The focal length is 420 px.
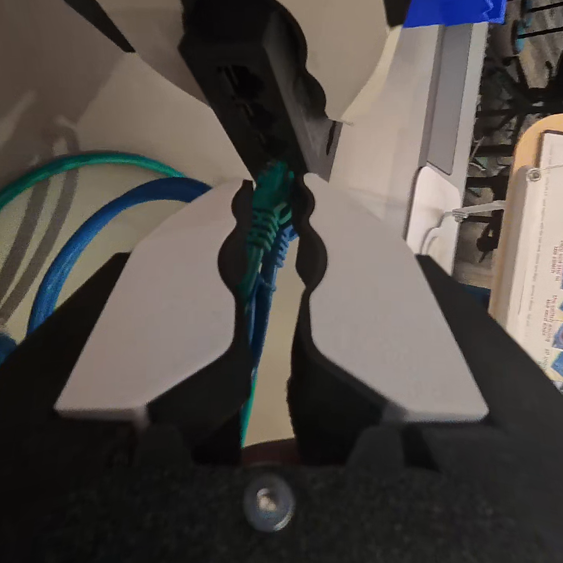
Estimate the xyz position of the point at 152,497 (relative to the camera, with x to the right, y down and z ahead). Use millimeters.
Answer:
(-15, 25, 54)

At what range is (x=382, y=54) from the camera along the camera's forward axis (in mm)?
99

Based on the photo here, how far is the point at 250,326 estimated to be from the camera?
12.9 centimetres

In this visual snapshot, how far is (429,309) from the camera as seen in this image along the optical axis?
0.083 meters

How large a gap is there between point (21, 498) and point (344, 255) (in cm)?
6.8

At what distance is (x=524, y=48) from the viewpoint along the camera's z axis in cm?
317.8

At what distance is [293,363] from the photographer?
0.087m

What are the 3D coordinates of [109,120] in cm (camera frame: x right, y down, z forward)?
(-9.4, -8.8, 21.5)

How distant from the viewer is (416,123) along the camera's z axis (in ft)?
1.620

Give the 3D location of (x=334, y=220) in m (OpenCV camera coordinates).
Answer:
(0.013, -0.016, 0.104)

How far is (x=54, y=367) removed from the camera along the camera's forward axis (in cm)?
7.1

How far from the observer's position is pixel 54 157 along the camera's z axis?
20.0 cm

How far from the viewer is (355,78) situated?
0.108 meters

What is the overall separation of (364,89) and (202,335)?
0.273 feet
